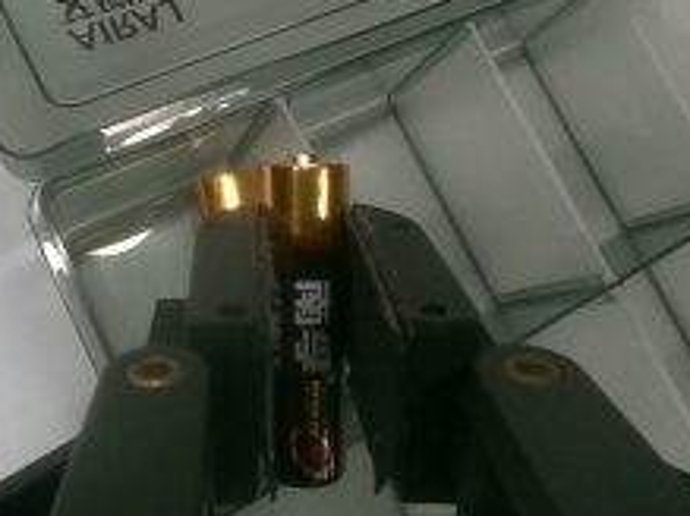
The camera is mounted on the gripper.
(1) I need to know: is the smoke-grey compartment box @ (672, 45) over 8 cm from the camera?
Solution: yes
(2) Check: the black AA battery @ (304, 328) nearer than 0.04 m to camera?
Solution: no
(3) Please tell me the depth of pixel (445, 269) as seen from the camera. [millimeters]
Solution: Around 87 mm.
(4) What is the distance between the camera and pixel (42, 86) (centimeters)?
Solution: Maybe 13.7 cm.
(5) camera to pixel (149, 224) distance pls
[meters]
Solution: 0.156 m, roughly.
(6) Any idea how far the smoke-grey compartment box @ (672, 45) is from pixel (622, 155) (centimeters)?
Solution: I'd say 3.1 cm.
